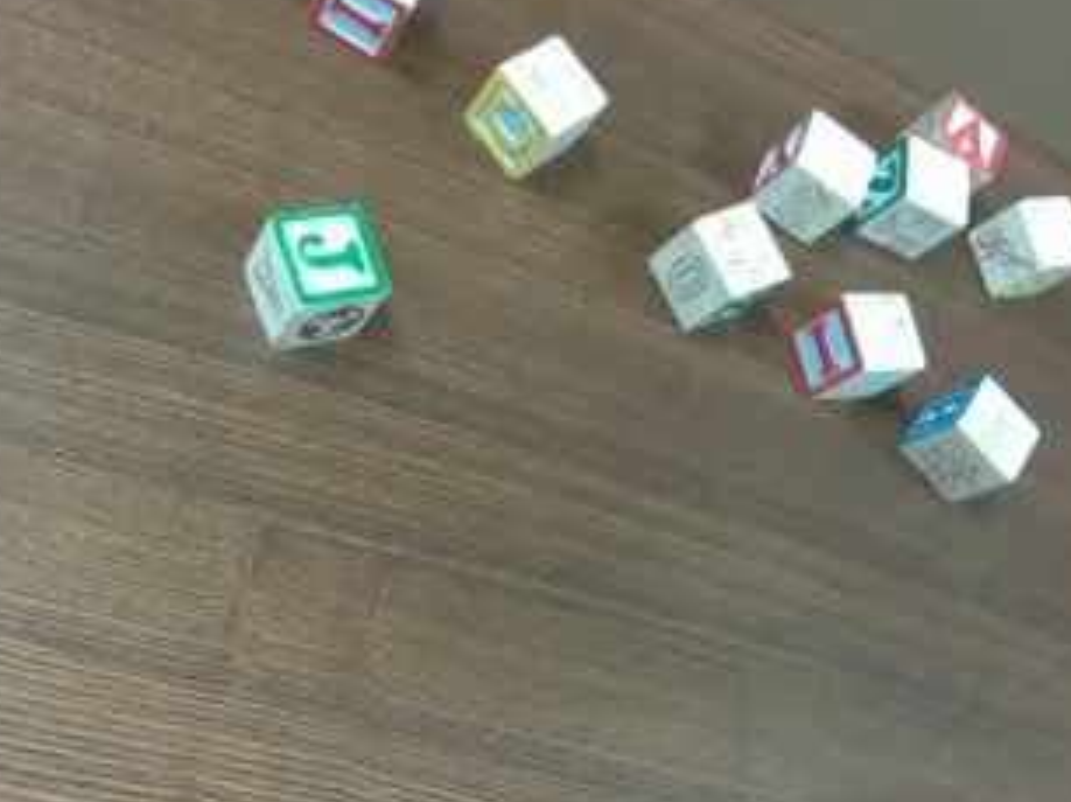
Exceeds 3.5 inches in width: the green-faced cube located at column 316, row 274? (yes/no)
Answer: No
